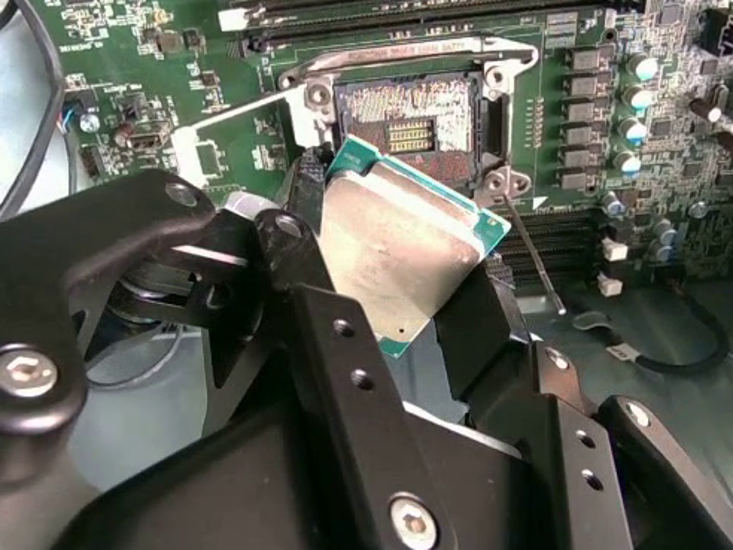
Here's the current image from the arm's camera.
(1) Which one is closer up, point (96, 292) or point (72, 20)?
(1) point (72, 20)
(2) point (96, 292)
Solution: (2) point (96, 292)
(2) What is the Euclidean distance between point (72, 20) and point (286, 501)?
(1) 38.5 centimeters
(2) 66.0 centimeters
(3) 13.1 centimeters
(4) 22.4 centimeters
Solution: (4) 22.4 centimeters
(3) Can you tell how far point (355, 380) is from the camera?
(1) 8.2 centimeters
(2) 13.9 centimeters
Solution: (1) 8.2 centimeters
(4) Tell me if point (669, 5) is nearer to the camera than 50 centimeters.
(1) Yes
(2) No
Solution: (1) Yes
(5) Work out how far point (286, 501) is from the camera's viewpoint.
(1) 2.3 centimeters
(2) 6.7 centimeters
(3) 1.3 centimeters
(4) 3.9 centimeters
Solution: (2) 6.7 centimeters
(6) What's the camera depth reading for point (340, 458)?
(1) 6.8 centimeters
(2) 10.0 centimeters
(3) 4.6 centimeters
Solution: (1) 6.8 centimeters
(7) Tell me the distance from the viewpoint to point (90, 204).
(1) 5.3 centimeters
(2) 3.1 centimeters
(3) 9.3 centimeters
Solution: (3) 9.3 centimeters
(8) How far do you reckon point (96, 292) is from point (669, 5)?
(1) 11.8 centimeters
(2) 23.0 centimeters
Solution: (2) 23.0 centimeters
